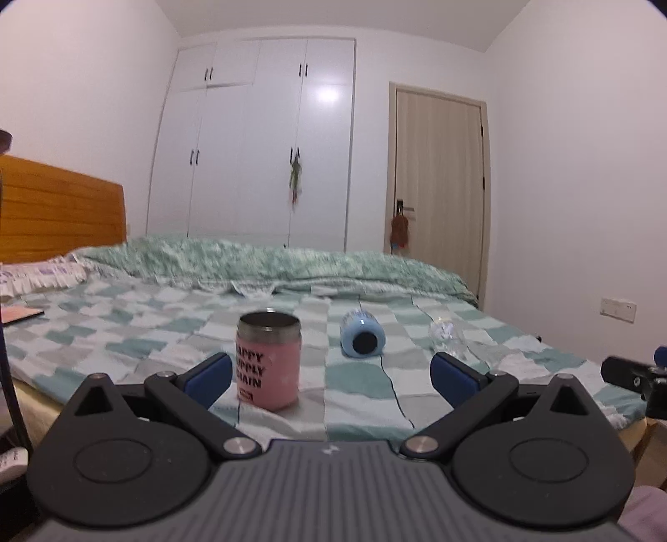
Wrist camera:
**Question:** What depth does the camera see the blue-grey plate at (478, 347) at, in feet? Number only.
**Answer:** No blue-grey plate in this image

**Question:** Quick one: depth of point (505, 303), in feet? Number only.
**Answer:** 7.2

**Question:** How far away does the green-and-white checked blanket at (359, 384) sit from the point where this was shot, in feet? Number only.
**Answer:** 1.4

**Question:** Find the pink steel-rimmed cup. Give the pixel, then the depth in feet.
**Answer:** (269, 361), 1.1 feet

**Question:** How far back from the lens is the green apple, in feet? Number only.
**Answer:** Not in the image

